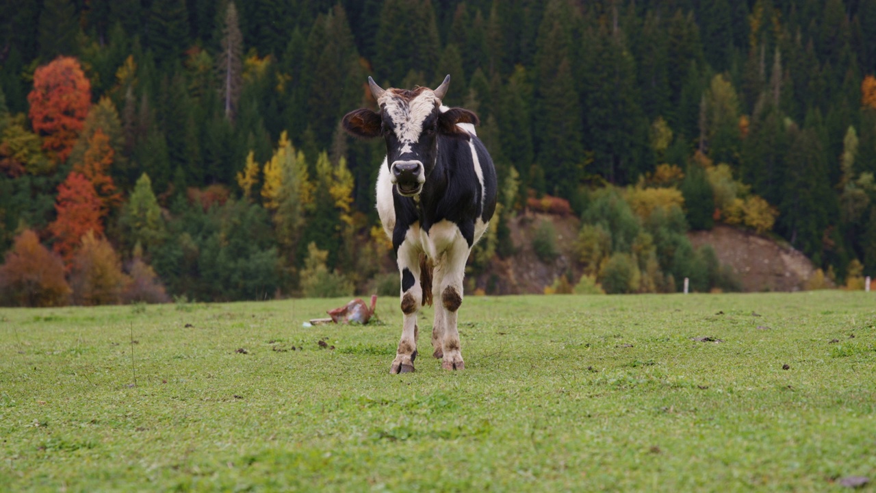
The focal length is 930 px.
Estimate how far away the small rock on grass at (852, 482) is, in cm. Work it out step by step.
Edges: (838, 481), (869, 481)
Physical size ≈ 18.8 cm
Apparent size = 869 - 838 = 31 px
Depth = focal length * physical size / apparent size = 930 * 18.8 / 31 = 564.0 cm
